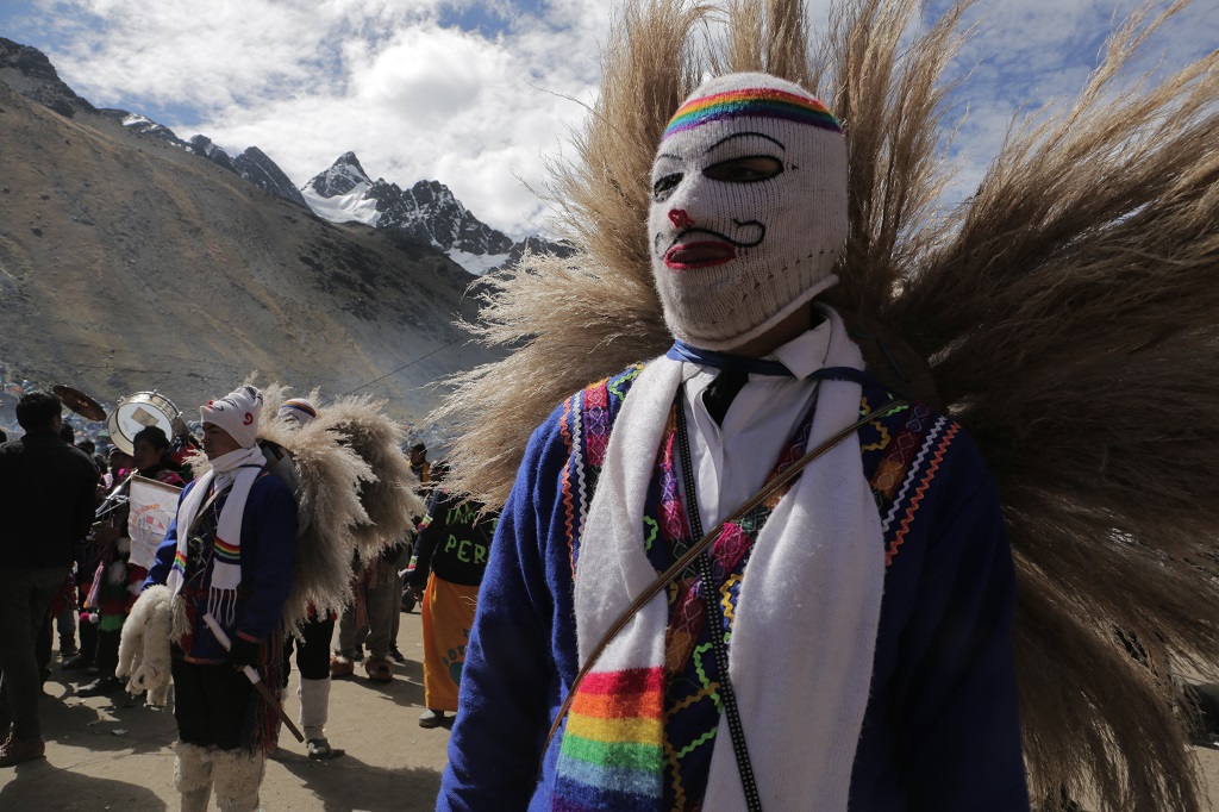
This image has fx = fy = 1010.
**I'd like the distance from the camera to the white scarf located at (773, 606). (Unit: cm) A rough figure will do.**
About 97cm.

**Checking: how far is the spot at (879, 217) from my camera right now, in cm? A rough figure will do.**
About 130cm.

**what depth is the knitted hat located at (745, 207) at
(Unit: cm) A rough figure will do.**
About 109cm.

**From the knitted hat located at (745, 207), how far is the white scarf located at (773, 606), in cm? A rough figure will do.**
About 42cm.

**50cm: is the spot at (624, 528) farther than that from the camera?**
Yes.

